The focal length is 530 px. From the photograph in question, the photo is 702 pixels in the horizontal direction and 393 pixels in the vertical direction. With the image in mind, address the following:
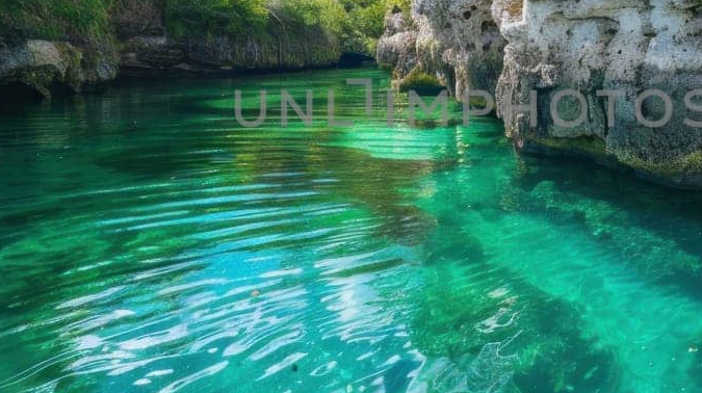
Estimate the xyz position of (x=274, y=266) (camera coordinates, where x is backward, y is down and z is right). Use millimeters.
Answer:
(-5548, 583, -600)

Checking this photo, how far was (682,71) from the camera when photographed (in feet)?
20.0

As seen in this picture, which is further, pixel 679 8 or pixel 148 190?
pixel 148 190

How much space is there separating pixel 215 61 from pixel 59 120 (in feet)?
33.0

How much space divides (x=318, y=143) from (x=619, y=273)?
22.2 ft

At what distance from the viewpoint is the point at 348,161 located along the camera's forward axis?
9195 mm

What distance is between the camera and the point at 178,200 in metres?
7.56

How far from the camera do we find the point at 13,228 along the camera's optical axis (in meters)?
6.87

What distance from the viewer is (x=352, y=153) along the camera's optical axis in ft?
32.2

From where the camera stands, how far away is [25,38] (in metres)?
12.5

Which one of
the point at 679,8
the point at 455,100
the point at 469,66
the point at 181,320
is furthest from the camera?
the point at 455,100

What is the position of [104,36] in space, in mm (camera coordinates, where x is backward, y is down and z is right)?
(-16324, -4747, -6548)

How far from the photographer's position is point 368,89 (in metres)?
19.1

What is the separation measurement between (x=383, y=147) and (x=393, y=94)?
24.7ft

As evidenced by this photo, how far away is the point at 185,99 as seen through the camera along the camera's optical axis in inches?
665

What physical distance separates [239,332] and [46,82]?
11.8m

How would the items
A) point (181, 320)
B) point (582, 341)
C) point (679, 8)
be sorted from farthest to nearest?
point (679, 8)
point (181, 320)
point (582, 341)

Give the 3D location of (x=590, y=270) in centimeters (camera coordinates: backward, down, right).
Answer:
(-494, 70, 238)

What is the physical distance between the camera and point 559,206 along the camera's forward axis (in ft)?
21.7

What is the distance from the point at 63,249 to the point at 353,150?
4956 mm

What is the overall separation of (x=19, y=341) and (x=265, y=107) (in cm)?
1093

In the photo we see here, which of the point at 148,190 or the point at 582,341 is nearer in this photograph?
the point at 582,341

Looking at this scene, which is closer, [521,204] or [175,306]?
[175,306]
